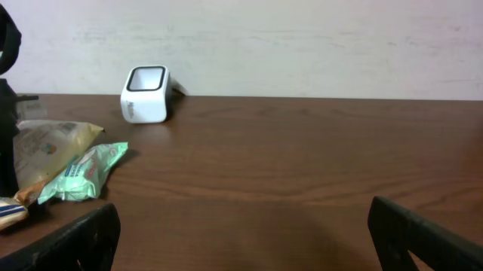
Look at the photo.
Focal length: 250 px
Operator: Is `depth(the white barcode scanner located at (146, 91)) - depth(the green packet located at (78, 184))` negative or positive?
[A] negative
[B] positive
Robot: [B] positive
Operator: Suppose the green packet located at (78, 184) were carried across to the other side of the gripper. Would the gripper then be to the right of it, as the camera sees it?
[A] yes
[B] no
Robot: [B] no
